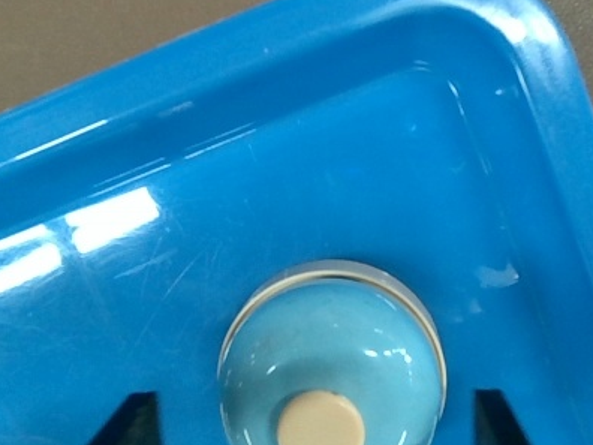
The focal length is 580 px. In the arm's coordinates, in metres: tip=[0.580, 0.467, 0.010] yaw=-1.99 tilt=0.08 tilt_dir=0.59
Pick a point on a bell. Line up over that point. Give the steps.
Bell: pixel (333, 411)
Going straight down, the gripper lands at: (315, 405)
Error right in the image ≈ 0.008 m
Error up in the image ≈ 0.012 m
Image right, in the arm's axes = (cos(yaw), sin(yaw)) = (cos(-1.99), sin(-1.99)) = (-0.407, -0.913)
Image up, in the arm's axes = (-sin(yaw), cos(yaw)) = (0.913, -0.407)
Move = error right · image right + error up · image up = 0.008 · (-0.407, -0.913) + 0.012 · (0.913, -0.407) = (0.008, -0.012) m
Goal = tip + move = (0.580, 0.467) + (0.008, -0.012) = (0.588, 0.455) m
Distance to move = √(0.008² + (-0.012)²) = 0.014 m
Lined up to begin with (within 0.02 m)? 0.014 < 0.02, so yes
